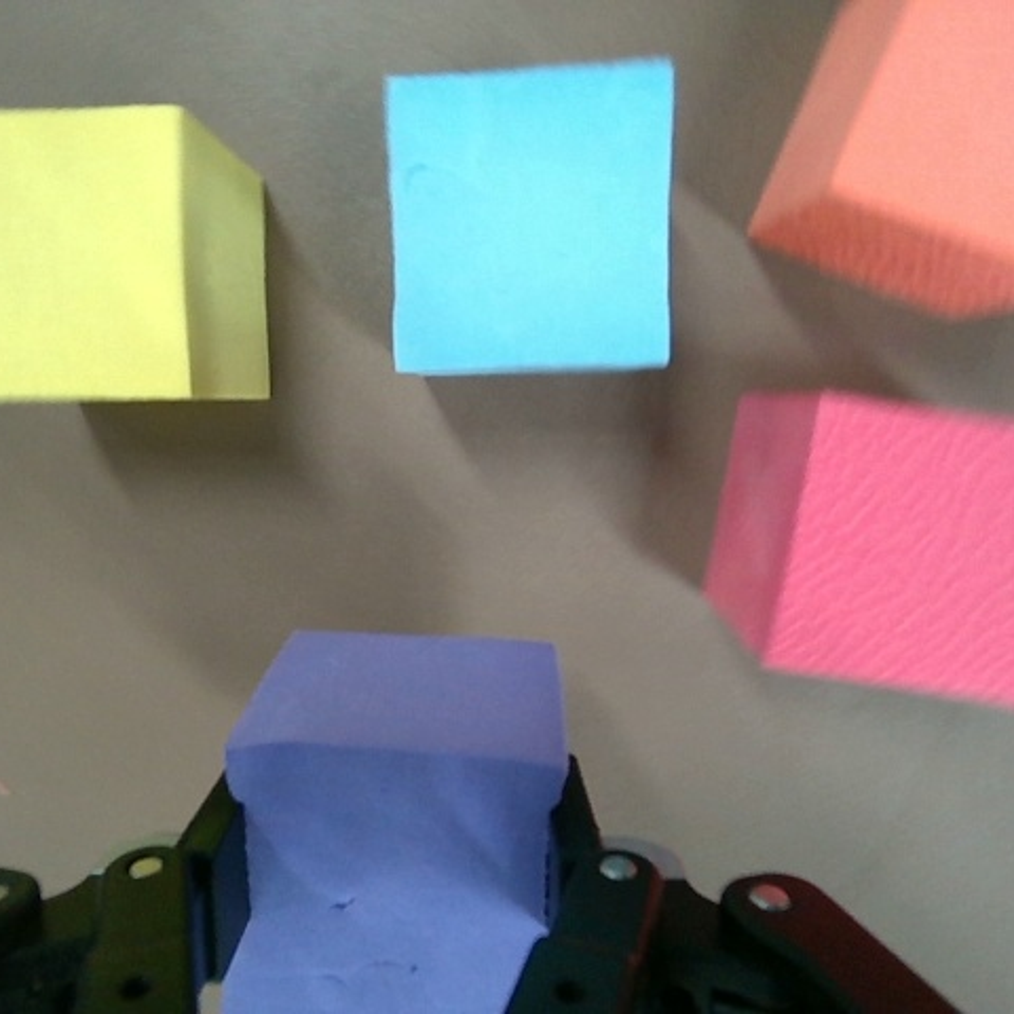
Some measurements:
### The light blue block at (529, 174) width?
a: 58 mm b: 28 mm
a

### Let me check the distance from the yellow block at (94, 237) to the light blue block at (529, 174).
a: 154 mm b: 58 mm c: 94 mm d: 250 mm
c

